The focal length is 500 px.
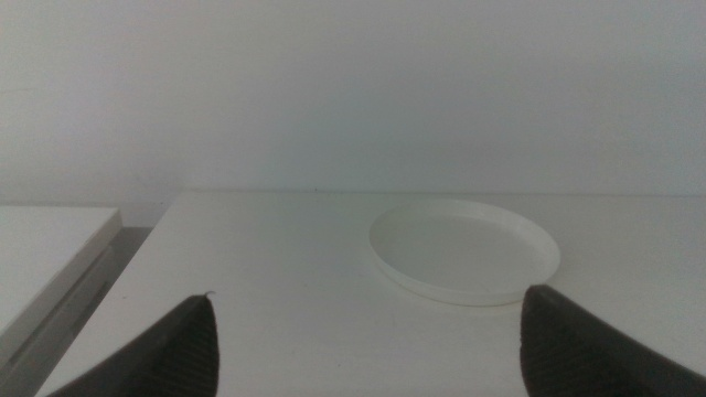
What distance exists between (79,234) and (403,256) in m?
0.336

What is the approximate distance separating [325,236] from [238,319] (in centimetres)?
15.2

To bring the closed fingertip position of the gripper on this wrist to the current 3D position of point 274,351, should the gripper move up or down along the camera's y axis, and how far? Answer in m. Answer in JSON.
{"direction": "down", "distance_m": 0.083}

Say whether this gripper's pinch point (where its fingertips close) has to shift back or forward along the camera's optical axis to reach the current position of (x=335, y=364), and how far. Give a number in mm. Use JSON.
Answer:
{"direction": "forward", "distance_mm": 242}

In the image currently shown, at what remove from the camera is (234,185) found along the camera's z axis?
639 millimetres

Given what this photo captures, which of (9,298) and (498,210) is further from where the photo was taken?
(498,210)

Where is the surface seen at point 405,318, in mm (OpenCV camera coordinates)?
(38, 96, 409)

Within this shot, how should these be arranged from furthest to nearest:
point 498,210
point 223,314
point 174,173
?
point 174,173 → point 498,210 → point 223,314

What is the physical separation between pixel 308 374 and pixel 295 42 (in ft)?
1.208

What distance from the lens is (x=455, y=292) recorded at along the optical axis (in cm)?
41.2

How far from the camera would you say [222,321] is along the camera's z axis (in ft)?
1.314

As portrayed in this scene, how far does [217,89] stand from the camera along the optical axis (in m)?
0.584

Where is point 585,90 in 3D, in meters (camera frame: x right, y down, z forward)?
(0.268, -0.130, 0.593)

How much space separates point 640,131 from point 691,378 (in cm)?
62.5

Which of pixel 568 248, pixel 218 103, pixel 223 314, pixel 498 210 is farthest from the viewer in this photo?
pixel 218 103

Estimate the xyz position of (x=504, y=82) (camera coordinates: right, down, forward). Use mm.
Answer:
(171, -139, 585)

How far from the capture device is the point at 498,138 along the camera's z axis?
2.020 feet

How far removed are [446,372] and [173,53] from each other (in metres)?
0.448

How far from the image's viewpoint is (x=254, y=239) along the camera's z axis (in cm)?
52.1

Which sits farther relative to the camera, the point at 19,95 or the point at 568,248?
the point at 19,95

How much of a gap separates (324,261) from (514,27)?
33.5 cm

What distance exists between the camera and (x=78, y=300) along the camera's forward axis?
1.610 feet

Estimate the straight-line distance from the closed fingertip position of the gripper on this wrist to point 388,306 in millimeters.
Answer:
311

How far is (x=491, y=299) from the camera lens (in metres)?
0.419

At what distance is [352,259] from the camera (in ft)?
1.600

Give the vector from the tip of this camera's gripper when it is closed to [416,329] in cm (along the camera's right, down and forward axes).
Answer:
(4.2, 7.3, 27.8)
